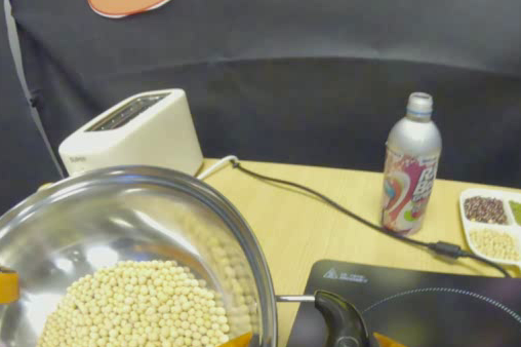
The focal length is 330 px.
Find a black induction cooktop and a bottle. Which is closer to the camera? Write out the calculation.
Black induction cooktop: at (470, 329), depth: about 25.5 cm
Bottle: at (411, 163), depth: about 36.5 cm
Comparison: 25.5 < 36.5
Answer: black induction cooktop
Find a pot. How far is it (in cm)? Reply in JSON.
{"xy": [79, 244], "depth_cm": 20.9}
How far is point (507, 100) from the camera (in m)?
0.514
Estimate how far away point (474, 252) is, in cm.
38.2
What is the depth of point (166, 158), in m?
0.472
